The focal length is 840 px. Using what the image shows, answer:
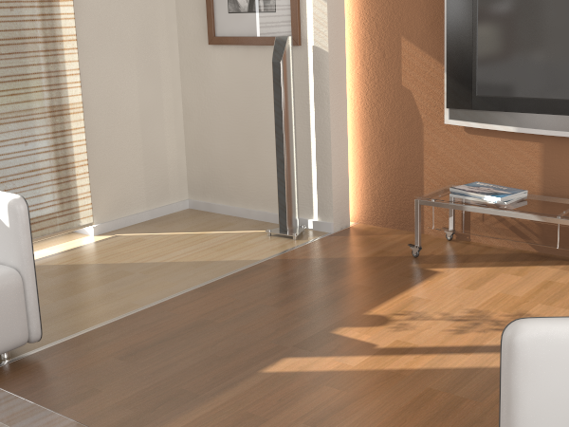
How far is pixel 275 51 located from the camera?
187 inches

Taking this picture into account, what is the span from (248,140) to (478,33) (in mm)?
1655

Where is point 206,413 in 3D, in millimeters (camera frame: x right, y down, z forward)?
(-266, 681, 2914)

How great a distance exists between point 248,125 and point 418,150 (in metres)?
1.12

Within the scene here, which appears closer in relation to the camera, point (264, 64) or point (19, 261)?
point (19, 261)

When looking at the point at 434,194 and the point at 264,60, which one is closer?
the point at 434,194

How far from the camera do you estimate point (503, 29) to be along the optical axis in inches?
167

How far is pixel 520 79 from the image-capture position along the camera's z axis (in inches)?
167

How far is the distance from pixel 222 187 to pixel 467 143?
1717mm

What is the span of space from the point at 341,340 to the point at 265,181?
2.01 meters

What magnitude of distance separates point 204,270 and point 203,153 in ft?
4.49

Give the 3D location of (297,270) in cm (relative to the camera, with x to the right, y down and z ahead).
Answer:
(7, 30, 436)

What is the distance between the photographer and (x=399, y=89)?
15.8ft

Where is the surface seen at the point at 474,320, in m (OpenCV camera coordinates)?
(0.82, 0.46, 3.60)

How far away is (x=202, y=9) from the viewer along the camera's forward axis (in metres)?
5.33

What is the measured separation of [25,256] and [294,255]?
167 cm

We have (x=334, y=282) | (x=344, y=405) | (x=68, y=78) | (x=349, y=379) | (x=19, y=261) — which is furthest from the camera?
(x=68, y=78)

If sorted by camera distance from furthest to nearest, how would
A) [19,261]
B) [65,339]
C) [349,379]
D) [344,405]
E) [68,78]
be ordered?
[68,78]
[65,339]
[19,261]
[349,379]
[344,405]

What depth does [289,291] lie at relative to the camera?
4061mm

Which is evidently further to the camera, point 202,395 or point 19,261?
point 19,261

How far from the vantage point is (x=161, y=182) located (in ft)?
18.3

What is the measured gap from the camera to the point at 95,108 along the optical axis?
509 cm

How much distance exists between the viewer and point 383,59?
4841 mm
